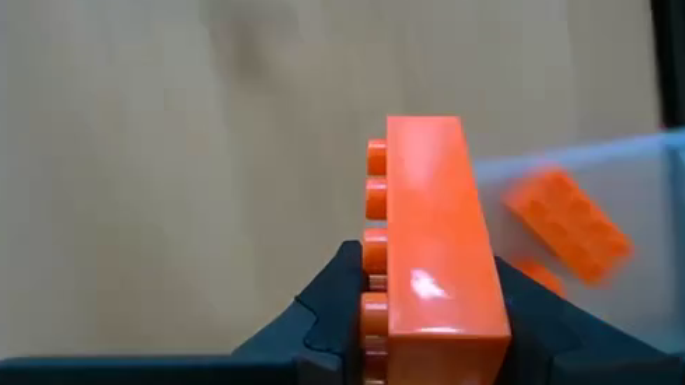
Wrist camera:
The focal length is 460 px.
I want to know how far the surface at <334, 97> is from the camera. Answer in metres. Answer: The depth is 0.238 m.
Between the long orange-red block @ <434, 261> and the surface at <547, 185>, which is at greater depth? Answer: The surface at <547, 185> sits farther back.
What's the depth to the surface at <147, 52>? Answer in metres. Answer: I'd say 0.234 m.
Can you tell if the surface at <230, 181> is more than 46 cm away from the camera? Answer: No.
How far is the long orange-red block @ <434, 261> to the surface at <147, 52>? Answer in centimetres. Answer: Best guess: 21.0 cm.
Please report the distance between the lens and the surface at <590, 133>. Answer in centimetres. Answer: Looks like 24.2 cm.
